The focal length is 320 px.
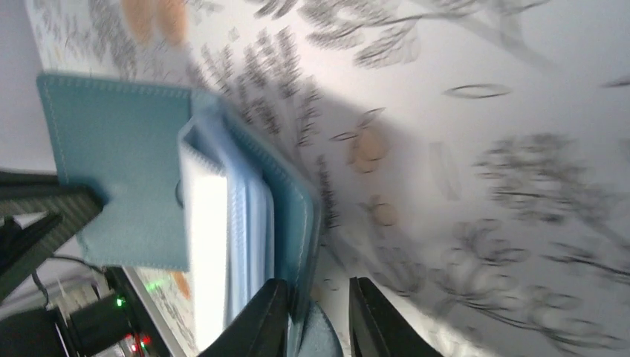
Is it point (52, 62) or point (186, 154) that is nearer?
point (186, 154)

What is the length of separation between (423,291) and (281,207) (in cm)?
4.7

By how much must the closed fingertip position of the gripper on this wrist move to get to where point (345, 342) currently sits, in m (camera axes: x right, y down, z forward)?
(0.009, 0.028, 0.027)

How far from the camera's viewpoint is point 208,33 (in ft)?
0.418

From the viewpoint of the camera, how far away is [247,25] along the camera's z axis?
109mm

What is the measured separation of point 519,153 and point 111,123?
151 millimetres

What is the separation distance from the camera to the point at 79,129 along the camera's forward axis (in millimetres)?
137

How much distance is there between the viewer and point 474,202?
0.072 metres

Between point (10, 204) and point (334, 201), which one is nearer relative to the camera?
point (334, 201)

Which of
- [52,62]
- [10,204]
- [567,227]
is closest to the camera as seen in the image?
[567,227]

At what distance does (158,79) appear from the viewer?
0.175 m

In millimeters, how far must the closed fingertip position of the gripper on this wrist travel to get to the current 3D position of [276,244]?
20

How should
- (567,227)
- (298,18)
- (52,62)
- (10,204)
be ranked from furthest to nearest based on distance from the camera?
(52,62)
(10,204)
(298,18)
(567,227)

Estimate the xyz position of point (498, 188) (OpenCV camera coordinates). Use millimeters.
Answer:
(39, 2, 67)

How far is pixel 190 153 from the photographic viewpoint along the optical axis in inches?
4.06

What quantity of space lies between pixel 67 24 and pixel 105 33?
0.109 metres

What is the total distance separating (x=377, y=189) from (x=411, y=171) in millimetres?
12

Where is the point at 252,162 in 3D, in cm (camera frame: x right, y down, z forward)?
(-2.0, -0.6, 9.9)

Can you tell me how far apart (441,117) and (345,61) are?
3.0cm

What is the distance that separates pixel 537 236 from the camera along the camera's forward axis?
0.064 meters

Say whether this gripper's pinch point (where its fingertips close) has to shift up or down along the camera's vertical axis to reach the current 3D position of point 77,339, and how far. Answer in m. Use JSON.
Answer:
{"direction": "down", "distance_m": 0.150}

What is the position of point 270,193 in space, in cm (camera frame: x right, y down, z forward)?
(-1.3, 0.4, 9.2)

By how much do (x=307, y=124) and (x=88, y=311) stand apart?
0.435m

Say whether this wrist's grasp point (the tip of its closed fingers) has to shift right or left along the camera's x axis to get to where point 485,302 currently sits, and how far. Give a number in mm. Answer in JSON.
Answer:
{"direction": "right", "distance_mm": 39}

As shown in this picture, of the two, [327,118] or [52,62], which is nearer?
[327,118]

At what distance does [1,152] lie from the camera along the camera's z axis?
49.3 centimetres

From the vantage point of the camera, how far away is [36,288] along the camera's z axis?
629 mm
